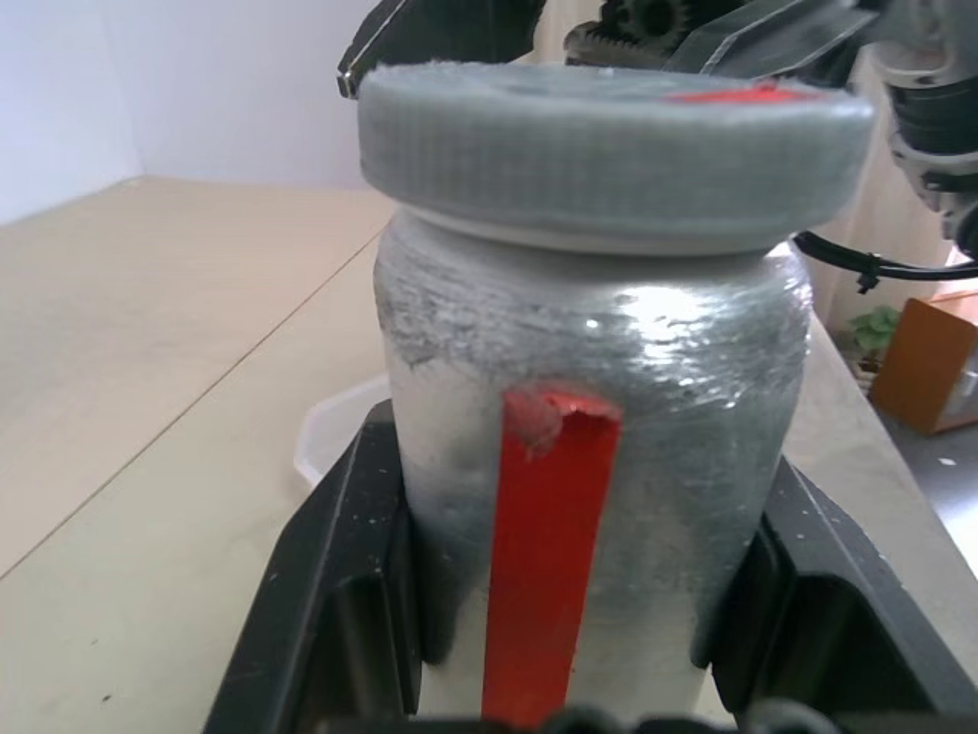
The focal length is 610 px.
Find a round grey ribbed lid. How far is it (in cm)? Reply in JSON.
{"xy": [639, 156], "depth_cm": 5.1}
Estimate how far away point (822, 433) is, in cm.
30.1
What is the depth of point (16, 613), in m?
0.203
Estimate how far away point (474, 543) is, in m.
0.062
